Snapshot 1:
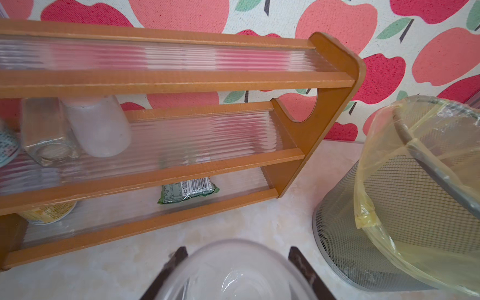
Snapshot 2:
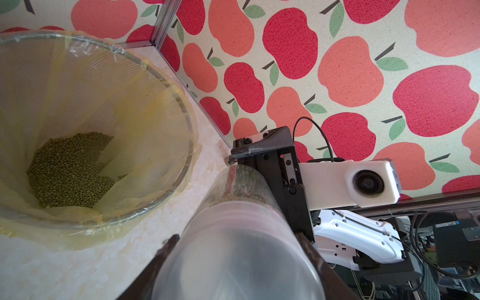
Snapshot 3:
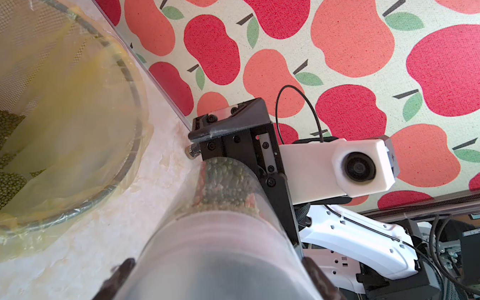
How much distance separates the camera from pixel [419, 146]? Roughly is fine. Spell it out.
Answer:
Sixty-two centimetres
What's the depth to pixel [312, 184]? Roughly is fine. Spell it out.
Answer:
Twenty-one centimetres
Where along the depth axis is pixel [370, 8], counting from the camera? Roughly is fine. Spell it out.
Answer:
Forty-nine centimetres
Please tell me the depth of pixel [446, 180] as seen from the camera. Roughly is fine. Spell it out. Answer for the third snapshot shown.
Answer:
Sixty-five centimetres
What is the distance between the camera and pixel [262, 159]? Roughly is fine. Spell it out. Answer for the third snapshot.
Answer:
Nineteen centimetres
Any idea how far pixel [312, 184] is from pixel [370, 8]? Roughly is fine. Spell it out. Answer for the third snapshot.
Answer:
Forty-six centimetres
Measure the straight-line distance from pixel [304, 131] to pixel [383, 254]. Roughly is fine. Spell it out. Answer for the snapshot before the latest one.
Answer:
Forty centimetres
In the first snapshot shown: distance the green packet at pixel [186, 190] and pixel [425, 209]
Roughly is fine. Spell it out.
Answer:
Thirty-five centimetres
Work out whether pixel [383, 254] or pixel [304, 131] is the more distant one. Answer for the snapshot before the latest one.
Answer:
Pixel [304, 131]
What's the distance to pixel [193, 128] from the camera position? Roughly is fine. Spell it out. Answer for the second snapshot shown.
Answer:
Twenty-eight centimetres
